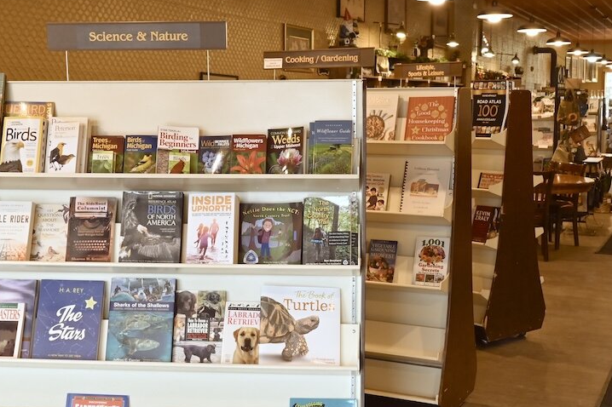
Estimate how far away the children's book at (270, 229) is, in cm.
328.7
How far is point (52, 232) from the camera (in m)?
3.430
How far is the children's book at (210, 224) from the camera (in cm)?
329.5
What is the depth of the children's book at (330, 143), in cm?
332.6
